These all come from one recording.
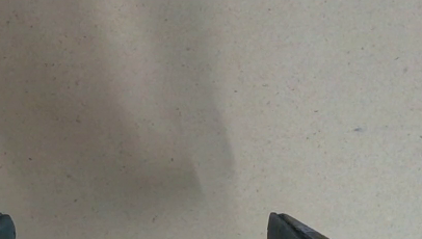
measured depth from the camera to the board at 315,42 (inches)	6.9
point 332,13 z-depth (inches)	6.9
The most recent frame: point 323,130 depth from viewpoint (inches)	7.4
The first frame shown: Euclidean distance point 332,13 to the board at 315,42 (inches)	0.5
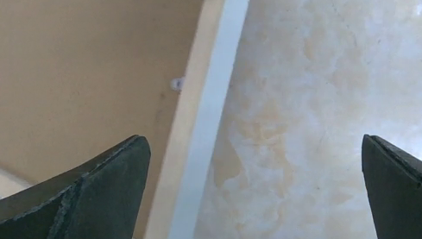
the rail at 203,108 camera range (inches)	7.3
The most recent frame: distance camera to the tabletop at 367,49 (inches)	11.8
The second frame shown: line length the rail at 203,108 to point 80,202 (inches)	3.7
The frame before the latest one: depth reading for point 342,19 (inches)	7.0
